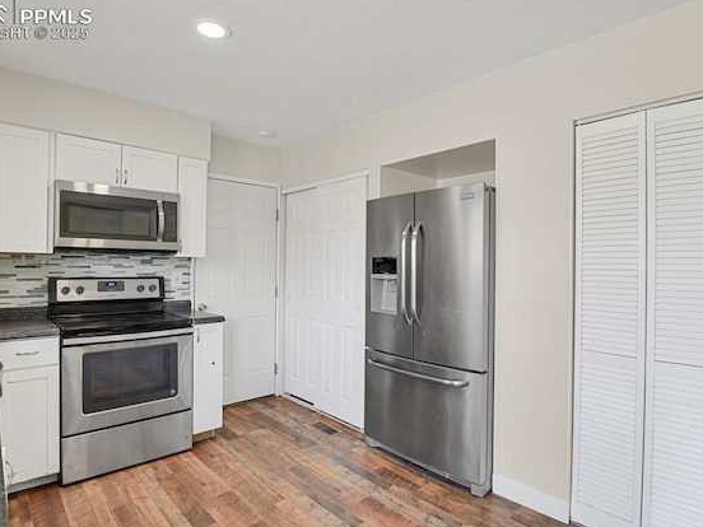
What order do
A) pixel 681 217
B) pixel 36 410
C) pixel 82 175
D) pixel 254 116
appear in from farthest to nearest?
pixel 254 116
pixel 82 175
pixel 36 410
pixel 681 217

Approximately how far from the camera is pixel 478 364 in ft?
8.01

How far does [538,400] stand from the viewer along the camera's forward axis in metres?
2.31

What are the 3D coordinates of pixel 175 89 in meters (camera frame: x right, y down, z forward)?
(-1.17, -1.15, 2.76)

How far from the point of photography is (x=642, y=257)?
6.54 ft

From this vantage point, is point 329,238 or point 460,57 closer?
point 460,57

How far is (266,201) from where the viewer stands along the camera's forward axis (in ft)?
13.4

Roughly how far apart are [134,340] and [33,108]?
1568mm

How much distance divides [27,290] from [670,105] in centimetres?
381

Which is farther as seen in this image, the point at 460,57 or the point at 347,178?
the point at 347,178

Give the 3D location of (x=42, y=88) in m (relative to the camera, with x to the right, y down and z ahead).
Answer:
(-1.94, -1.10, 2.59)

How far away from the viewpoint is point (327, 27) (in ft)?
6.69

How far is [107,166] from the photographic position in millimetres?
2841

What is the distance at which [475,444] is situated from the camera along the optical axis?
243 cm

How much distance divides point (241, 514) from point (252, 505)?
10 centimetres

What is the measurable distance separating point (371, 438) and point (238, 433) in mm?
1051

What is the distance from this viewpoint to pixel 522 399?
7.78 feet

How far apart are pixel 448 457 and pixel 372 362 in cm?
80

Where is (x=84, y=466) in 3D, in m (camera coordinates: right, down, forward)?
(-1.60, 1.22, 2.47)

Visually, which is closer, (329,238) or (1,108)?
(1,108)

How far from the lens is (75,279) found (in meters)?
2.86

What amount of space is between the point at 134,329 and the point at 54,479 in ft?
3.18

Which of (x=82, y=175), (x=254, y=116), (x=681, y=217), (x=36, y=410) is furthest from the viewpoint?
(x=254, y=116)
